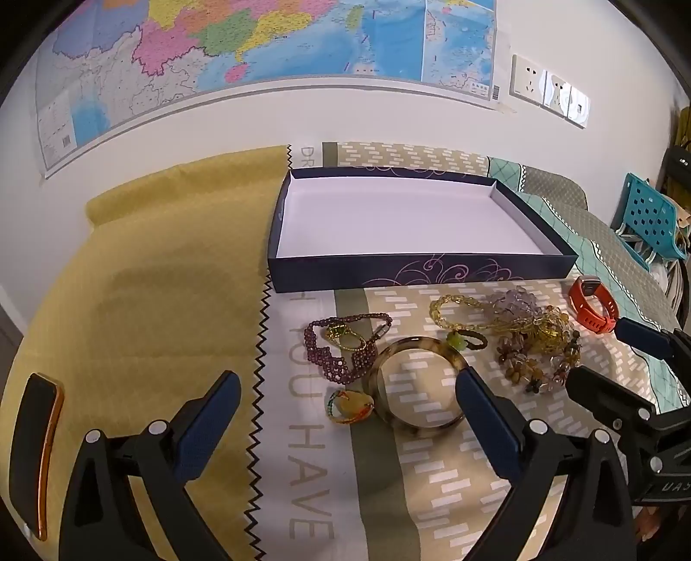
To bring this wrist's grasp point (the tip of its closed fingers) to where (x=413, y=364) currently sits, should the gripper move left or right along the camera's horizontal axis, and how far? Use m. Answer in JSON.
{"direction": "right", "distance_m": 0.041}

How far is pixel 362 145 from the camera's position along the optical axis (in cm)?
35.3

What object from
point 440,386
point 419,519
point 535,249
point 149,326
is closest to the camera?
point 419,519

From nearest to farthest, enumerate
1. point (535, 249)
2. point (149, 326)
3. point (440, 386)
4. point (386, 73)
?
point (440, 386) → point (149, 326) → point (535, 249) → point (386, 73)

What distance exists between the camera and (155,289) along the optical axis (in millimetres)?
191

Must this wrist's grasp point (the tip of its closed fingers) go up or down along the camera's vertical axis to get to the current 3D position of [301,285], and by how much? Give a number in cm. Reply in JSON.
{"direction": "up", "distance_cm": 4.4}

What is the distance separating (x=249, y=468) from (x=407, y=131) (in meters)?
0.456

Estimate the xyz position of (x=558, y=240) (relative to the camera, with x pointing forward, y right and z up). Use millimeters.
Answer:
(220, 236, 64)

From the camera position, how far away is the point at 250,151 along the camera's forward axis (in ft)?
1.116

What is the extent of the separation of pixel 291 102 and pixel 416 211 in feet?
0.821

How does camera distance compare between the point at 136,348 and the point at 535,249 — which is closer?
the point at 136,348

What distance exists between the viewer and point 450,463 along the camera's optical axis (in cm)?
11.0

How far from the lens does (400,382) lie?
0.145 meters

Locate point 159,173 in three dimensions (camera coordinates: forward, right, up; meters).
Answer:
(0.323, -0.310, 0.208)

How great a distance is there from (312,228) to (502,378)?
20.8 centimetres

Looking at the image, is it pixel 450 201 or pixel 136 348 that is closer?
pixel 136 348

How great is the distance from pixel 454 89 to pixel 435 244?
30.9 cm

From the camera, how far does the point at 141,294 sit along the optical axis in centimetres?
18.6

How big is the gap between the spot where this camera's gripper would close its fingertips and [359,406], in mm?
23

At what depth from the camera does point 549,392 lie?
132 mm

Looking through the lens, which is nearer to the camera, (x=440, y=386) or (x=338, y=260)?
(x=440, y=386)

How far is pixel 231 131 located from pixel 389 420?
424 millimetres

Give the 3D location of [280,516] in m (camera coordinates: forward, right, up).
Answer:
(0.089, -0.030, -0.101)

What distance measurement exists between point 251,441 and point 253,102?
41.5cm

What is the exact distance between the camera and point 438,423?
12.6cm

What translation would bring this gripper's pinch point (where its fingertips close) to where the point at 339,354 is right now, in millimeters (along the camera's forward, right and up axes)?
(27, -4, 1)

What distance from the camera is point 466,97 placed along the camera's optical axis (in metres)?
0.313
